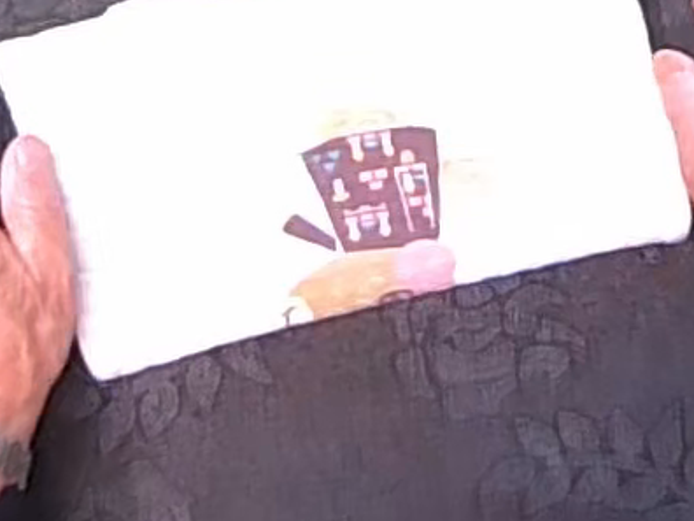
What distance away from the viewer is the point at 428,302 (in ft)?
2.010

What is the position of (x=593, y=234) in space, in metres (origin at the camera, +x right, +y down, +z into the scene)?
(0.132, -0.014, 0.594)

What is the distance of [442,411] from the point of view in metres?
0.618

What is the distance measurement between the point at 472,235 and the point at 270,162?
0.110 metres

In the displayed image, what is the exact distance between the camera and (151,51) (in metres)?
0.590

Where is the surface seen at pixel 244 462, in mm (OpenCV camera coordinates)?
(-53, 109, 627)

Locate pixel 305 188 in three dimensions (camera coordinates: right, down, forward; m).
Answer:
(-0.020, -0.037, 0.583)

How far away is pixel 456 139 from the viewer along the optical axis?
576 mm

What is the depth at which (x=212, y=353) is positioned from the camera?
0.620 meters

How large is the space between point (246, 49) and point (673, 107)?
221mm

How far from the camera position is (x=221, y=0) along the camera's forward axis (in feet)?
1.961

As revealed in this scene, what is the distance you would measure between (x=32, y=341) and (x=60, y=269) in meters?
0.036

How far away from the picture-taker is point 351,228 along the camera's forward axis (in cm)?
58.1

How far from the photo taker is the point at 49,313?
21.45 inches

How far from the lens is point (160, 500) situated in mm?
627

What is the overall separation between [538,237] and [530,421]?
0.105 metres

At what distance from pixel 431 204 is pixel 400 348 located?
85mm

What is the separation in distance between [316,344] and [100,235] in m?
0.123
